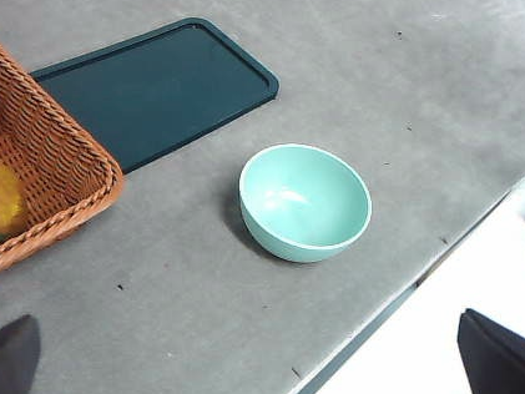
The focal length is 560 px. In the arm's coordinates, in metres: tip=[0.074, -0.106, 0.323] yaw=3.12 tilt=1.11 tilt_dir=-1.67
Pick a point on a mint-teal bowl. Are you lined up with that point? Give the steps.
Mint-teal bowl: at (304, 205)
Going straight down, the gripper lands: below the picture
Error right in the picture ≈ 0.094 m
Error up in the picture ≈ 0.299 m
Picture right, in the arm's axes = (cos(yaw), sin(yaw)) = (cos(3.12), sin(3.12)) = (-1.000, 0.022)
Picture up, in the arm's axes = (-sin(yaw), cos(yaw)) = (-0.022, -1.000)
Move = error right * picture right + error up * picture up = 0.094 * (-1.000, 0.022) + 0.299 * (-0.022, -1.000) = (-0.101, -0.297) m
Goal = tip + move = (0.074, -0.106) + (-0.101, -0.297) = (-0.027, -0.403) m
Distance to move = sqrt((-0.101)^2 + (-0.297)^2) = 0.314 m
Lined up (within 0.02 m)? 0.314 >= 0.02, so no
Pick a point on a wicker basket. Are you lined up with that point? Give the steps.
Wicker basket: at (56, 135)
Going straight down, the gripper lands: below the picture
Error right in the picture ≈ -0.136 m
Error up in the picture ≈ 0.307 m
Picture right, in the arm's axes = (cos(yaw), sin(yaw)) = (cos(3.12), sin(3.12)) = (-1.000, 0.022)
Picture up, in the arm's axes = (-sin(yaw), cos(yaw)) = (-0.022, -1.000)
Move = error right * picture right + error up * picture up = -0.136 * (-1.000, 0.022) + 0.307 * (-0.022, -1.000) = (0.129, -0.310) m
Goal = tip + move = (0.074, -0.106) + (0.129, -0.310) = (0.203, -0.416) m
Distance to move = sqrt(0.129^2 + (-0.310)^2) = 0.336 m
Lined up (within 0.02 m)? 0.336 >= 0.02, so no
